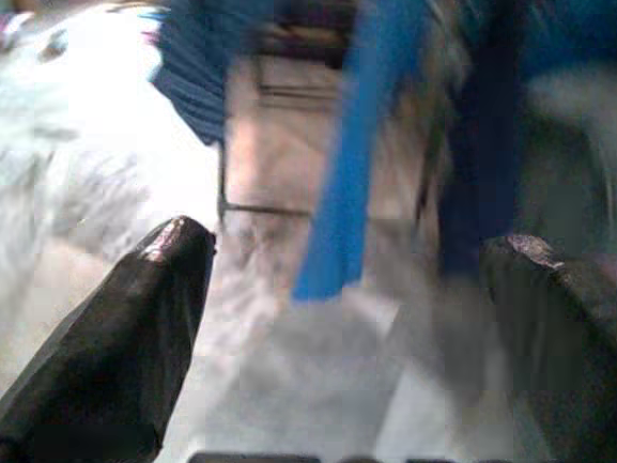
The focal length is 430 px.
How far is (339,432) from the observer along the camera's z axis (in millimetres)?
839

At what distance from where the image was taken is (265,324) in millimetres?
1037

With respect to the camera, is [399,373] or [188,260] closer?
[188,260]

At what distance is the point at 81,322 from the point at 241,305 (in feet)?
3.42

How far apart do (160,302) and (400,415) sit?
35.50 inches

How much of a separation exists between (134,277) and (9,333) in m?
1.14

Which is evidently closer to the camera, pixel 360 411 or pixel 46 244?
pixel 360 411

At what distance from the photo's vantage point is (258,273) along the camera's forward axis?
1180 mm

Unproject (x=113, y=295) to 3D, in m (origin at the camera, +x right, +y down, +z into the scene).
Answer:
(-0.030, 0.010, 0.066)

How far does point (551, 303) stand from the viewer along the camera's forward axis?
7.4 centimetres

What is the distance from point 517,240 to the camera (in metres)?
0.09

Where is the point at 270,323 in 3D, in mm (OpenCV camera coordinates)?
(-90, 219, 1040)

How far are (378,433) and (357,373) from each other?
5.23 inches

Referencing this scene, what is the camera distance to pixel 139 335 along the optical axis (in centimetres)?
6.4

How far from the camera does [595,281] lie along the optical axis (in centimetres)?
7.1

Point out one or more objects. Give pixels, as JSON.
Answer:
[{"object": "long blue cloth", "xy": [355, 152]}, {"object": "darker blue cloth", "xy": [206, 53]}]

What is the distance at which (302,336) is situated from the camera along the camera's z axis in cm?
101.2

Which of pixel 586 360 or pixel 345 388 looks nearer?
pixel 586 360
